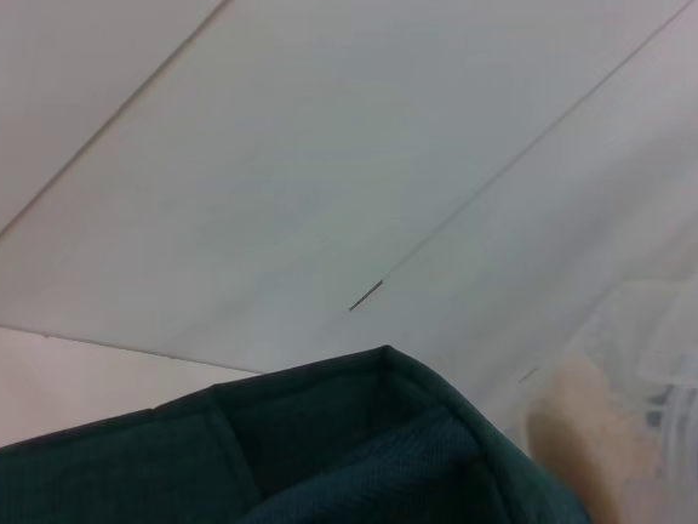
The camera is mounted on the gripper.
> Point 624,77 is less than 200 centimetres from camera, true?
Yes.
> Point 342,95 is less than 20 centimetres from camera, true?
No.
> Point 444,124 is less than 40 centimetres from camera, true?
No.
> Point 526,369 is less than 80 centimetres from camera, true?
No.
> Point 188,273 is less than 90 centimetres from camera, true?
Yes.
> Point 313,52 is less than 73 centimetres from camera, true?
Yes.
